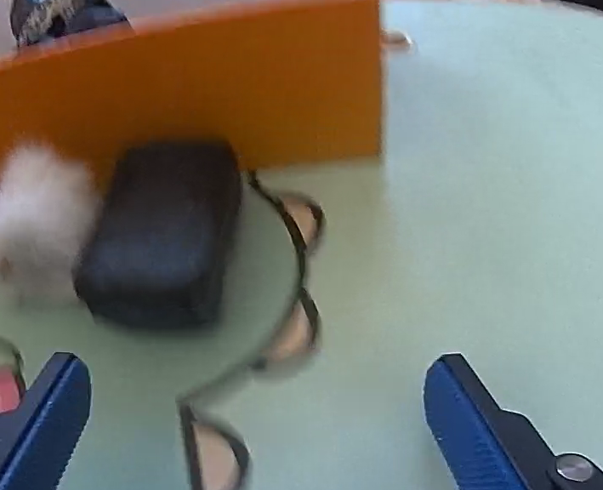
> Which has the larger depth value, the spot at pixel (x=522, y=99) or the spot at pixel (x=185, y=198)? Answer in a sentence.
My answer is the spot at pixel (x=522, y=99).
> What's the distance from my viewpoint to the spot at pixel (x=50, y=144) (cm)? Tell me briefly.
17.1 cm.
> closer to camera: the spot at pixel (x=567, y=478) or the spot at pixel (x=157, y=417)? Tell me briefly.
Going with the spot at pixel (x=567, y=478).
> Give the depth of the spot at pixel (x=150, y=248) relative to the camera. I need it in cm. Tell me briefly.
Estimated at 14.4 cm.
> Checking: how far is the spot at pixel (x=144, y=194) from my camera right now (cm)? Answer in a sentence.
That's 15.7 cm.
